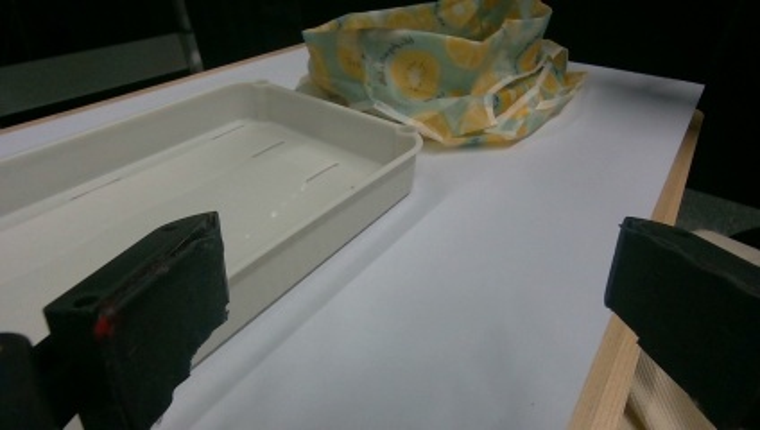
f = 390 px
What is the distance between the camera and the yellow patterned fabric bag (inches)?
about 13.2 in
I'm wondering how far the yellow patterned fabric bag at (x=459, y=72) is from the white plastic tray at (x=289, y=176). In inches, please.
about 6.7 in
